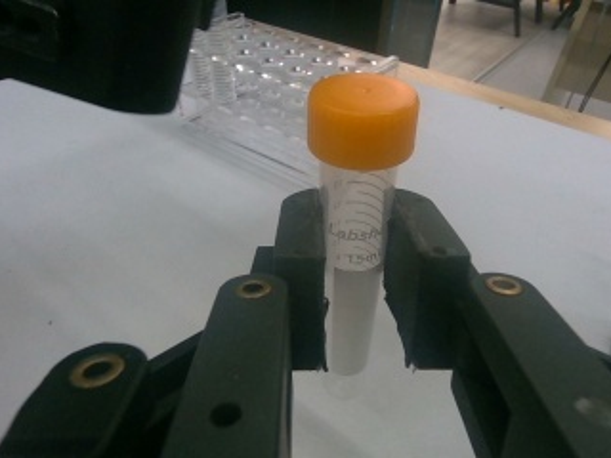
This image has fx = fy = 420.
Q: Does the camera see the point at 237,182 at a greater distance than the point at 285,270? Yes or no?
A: yes
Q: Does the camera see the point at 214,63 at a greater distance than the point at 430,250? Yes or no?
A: yes
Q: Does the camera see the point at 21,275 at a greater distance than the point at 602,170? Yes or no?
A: no
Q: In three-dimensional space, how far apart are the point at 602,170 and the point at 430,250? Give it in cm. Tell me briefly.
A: Somewhere around 33.5 centimeters.
